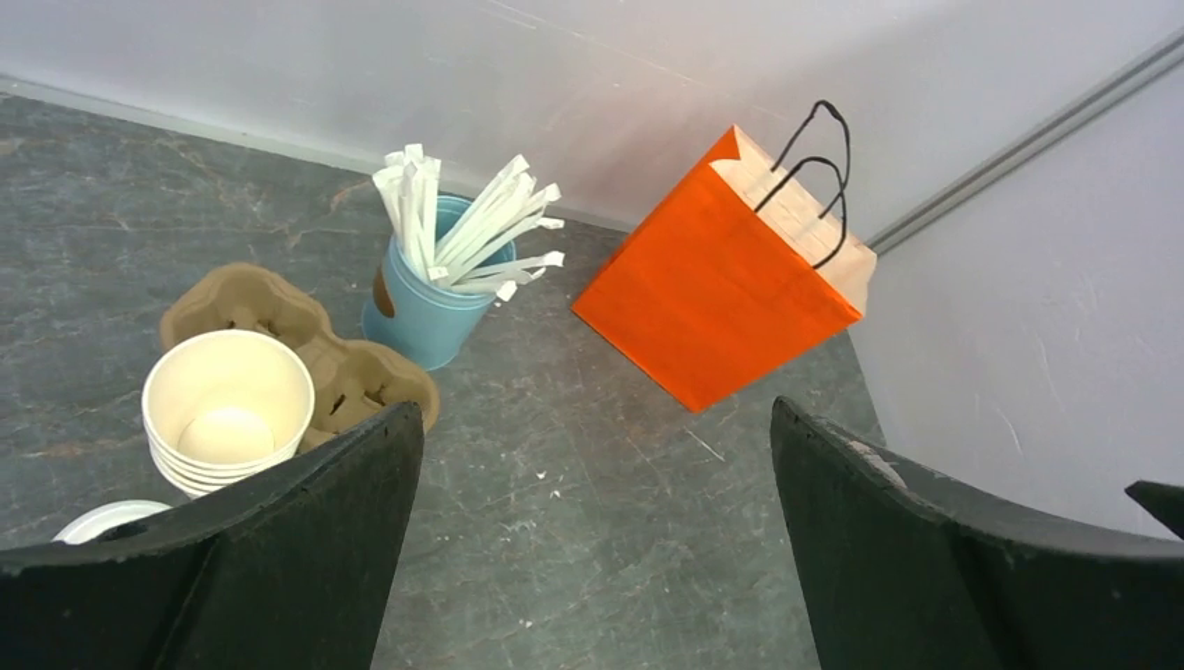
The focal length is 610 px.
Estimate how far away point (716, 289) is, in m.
0.633
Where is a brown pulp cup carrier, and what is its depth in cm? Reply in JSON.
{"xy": [245, 299], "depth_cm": 50.4}
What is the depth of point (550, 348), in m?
0.711
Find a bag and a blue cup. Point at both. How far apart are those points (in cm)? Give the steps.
Bag: at (729, 285), depth: about 62.3 cm
Blue cup: at (420, 317), depth: about 52.8 cm
Gap across the image: about 29.2 cm
Depth gap = 62.3 - 52.8 = 9.5 cm
Straight-line distance = sqrt(gap across the image^2 + depth gap^2) = sqrt(29.2^2 + 9.5^2) = 30.7 cm
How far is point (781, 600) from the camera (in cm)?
71.3
